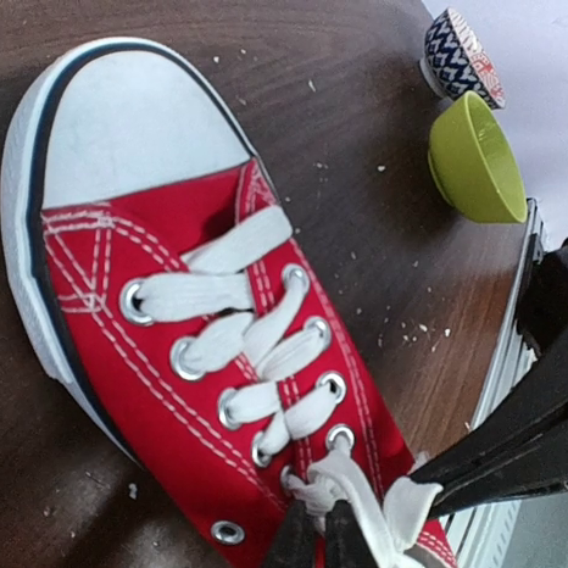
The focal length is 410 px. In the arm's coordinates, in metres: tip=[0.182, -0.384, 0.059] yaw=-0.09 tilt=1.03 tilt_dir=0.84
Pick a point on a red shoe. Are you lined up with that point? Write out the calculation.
Red shoe: pixel (172, 299)
Spot straight below the gripper: (320, 518)
Error right in the image ≈ -0.042 m
Error up in the image ≈ 0.048 m
Image right, in the arm's axes = (cos(yaw), sin(yaw)) = (cos(-0.09), sin(-0.09)) = (0.996, -0.090)
Image up, in the arm's axes = (-sin(yaw), cos(yaw)) = (0.090, 0.996)
Move = error right × image right + error up × image up = -0.042 × (0.996, -0.090) + 0.048 × (0.090, 0.996) = (-0.038, 0.052) m
New position = tip + move = (0.182, -0.384) + (-0.038, 0.052) = (0.144, -0.332) m
Length of the move = √((-0.038)² + 0.052²) = 0.064 m
Lined up (within 0.02 m)? 0.064 ≥ 0.02, so no
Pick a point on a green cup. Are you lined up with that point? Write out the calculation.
Green cup: pixel (474, 171)
Spot straight below the gripper: (320, 518)
Error right in the image ≈ 0.154 m
Error up in the image ≈ 0.194 m
Image right, in the arm's axes = (cos(yaw), sin(yaw)) = (cos(-0.09), sin(-0.09)) = (0.996, -0.090)
Image up, in the arm's axes = (-sin(yaw), cos(yaw)) = (0.090, 0.996)
Move = error right × image right + error up × image up = 0.154 × (0.996, -0.090) + 0.194 × (0.090, 0.996) = (0.171, 0.179) m
New position = tip + move = (0.182, -0.384) + (0.171, 0.179) = (0.353, -0.205) m
Length of the move = √(0.171² + 0.179²) = 0.248 m
Lined up (within 0.02 m)? 0.248 ≥ 0.02, so no
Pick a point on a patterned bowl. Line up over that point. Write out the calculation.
Patterned bowl: pixel (456, 66)
Spot straight below the gripper: (320, 518)
Error right in the image ≈ 0.168 m
Error up in the image ≈ 0.320 m
Image right, in the arm's axes = (cos(yaw), sin(yaw)) = (cos(-0.09), sin(-0.09)) = (0.996, -0.090)
Image up, in the arm's axes = (-sin(yaw), cos(yaw)) = (0.090, 0.996)
Move = error right × image right + error up × image up = 0.168 × (0.996, -0.090) + 0.320 × (0.090, 0.996) = (0.196, 0.304) m
New position = tip + move = (0.182, -0.384) + (0.196, 0.304) = (0.378, -0.080) m
Length of the move = √(0.196² + 0.304²) = 0.362 m
Already lined up (within 0.02 m)? 0.362 ≥ 0.02, so no
